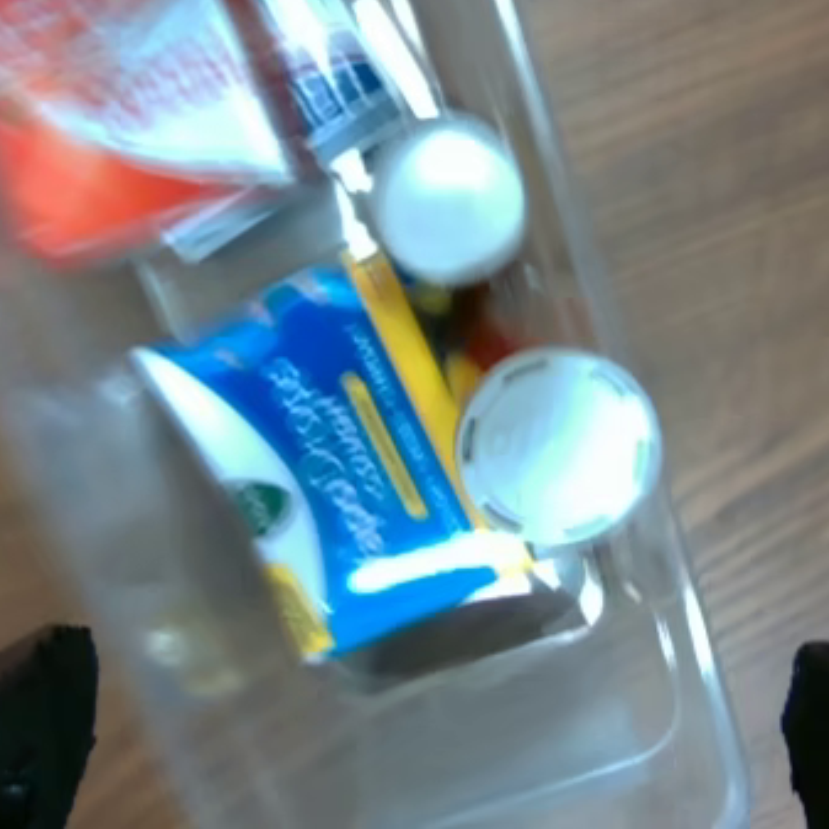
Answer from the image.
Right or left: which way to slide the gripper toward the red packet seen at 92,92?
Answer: left
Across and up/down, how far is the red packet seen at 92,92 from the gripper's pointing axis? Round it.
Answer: left 8 cm, up 5 cm
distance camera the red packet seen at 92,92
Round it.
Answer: 18 cm
